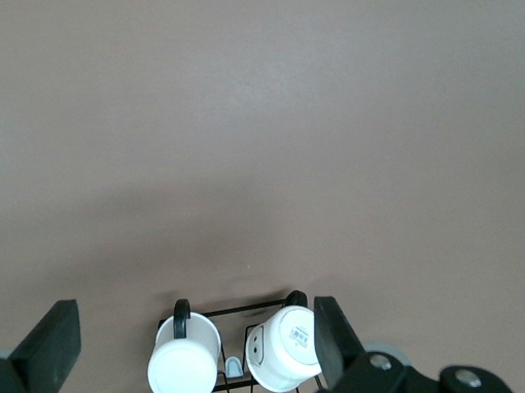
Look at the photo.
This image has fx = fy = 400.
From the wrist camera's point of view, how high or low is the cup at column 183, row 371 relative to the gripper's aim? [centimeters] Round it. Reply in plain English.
Move 23 cm down.

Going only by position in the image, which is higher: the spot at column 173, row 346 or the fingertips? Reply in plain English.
The fingertips are higher in the image.

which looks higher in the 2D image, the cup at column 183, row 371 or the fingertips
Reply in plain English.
In the 2D image, the fingertips appear higher than the cup at column 183, row 371.

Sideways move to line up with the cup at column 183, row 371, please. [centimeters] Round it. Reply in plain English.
4 cm to the left, roughly.

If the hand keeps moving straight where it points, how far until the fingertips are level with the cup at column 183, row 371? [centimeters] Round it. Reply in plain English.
Still 29 cm.

